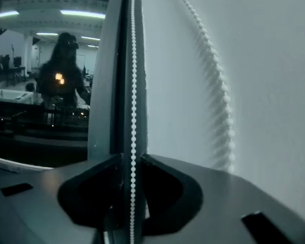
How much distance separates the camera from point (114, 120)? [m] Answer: Roughly 0.129 m
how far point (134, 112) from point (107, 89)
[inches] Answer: Roughly 1.9 in
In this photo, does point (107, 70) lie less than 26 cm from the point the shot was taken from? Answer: Yes
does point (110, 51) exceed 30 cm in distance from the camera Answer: No
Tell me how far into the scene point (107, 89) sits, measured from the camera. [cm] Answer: Roughly 12.6 cm
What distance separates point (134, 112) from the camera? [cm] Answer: Roughly 12.2 cm
